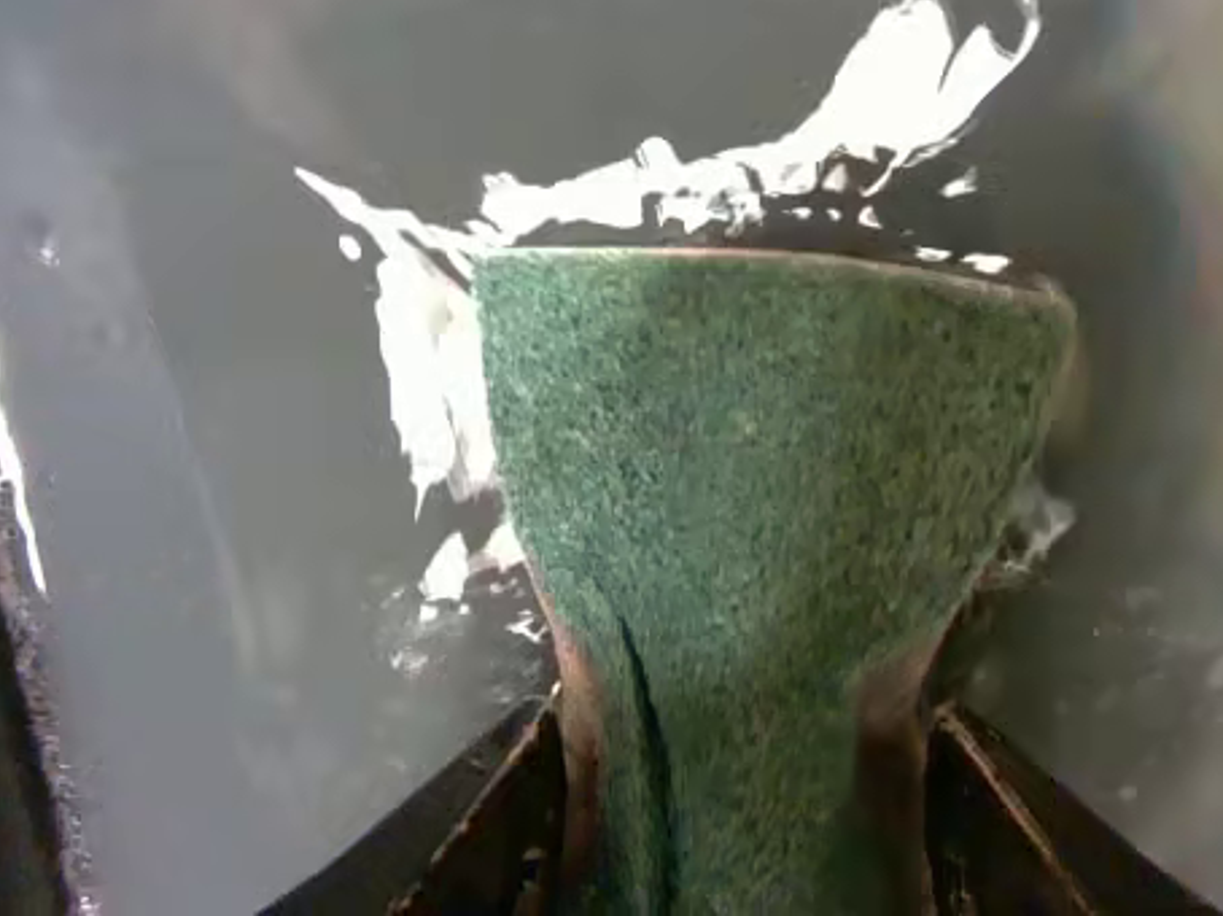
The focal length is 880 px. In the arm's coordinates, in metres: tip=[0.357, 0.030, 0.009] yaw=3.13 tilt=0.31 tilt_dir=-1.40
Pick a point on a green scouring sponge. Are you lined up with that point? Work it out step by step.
Green scouring sponge: at (750, 510)
Going straight down, the gripper lands at: (739, 748)
Error right in the image ≈ 0.002 m
Error up in the image ≈ 0.029 m
Image right, in the arm's axes = (cos(yaw), sin(yaw)) = (cos(3.13), sin(3.13)) = (-1.000, 0.012)
Image up, in the arm's axes = (-sin(yaw), cos(yaw)) = (-0.012, -1.000)
Move = error right * image right + error up * image up = 0.002 * (-1.000, 0.012) + 0.029 * (-0.012, -1.000) = (-0.002, -0.029) m
Target = tip + move = (0.357, 0.030) + (-0.002, -0.029) = (0.355, 0.001) m
Length of the move = sqrt((-0.002)^2 + (-0.029)^2) = 0.029 m
Lined up (within 0.02 m)? 0.029 >= 0.02, so no
